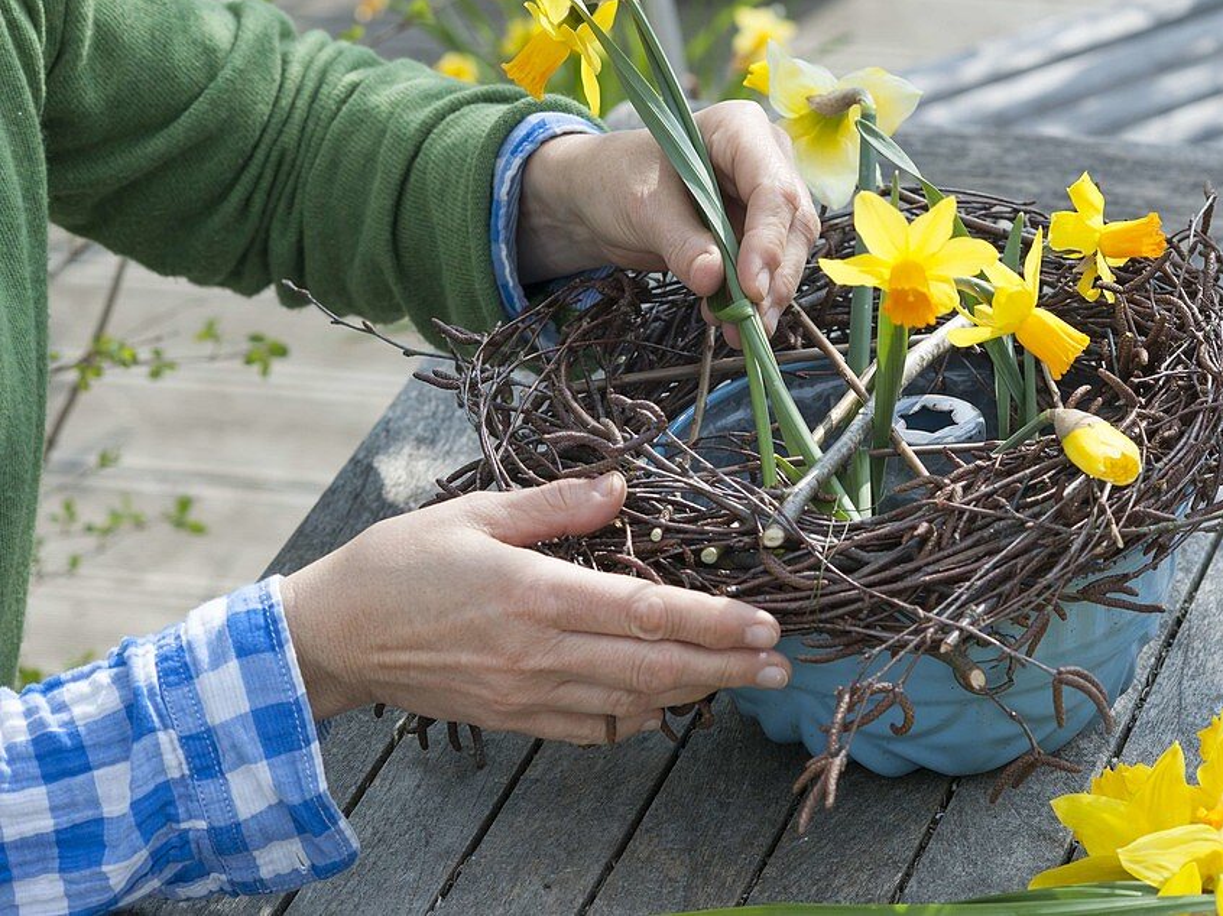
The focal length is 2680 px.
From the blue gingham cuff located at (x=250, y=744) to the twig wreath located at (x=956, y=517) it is 266 millimetres.
